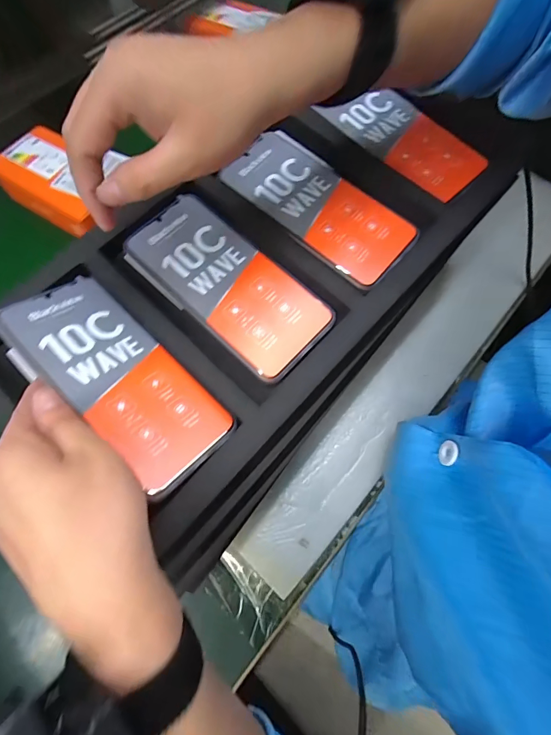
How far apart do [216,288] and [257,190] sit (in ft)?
0.341

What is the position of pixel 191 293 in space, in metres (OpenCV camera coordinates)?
(-0.067, -0.059, 0.285)

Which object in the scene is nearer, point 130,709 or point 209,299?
point 130,709

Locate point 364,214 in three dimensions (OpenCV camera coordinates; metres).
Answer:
(0.075, -0.132, 0.315)

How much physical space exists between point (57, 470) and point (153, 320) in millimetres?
138

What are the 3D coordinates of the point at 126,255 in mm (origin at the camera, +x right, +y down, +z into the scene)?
(-129, -96, 302)

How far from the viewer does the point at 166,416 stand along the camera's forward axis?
9.51 inches

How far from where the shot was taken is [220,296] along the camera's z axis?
0.286 meters

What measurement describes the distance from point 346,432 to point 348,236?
206 millimetres

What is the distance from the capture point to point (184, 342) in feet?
0.873

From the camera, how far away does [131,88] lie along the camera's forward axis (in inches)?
6.39

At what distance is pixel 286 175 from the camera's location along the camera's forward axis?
32.4cm

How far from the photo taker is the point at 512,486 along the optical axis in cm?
22.2

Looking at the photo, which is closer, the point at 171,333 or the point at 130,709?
the point at 130,709

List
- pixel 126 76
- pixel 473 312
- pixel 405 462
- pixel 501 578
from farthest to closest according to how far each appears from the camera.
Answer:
pixel 473 312 → pixel 405 462 → pixel 501 578 → pixel 126 76

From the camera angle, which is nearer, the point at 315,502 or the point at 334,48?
the point at 334,48

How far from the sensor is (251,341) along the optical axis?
277 mm

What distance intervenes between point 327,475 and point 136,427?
0.226 m

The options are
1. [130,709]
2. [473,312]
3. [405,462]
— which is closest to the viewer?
[130,709]

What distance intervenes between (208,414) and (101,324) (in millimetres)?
105

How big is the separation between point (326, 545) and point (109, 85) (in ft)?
1.288

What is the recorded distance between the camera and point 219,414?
25.8cm

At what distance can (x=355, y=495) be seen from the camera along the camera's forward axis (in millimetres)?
391
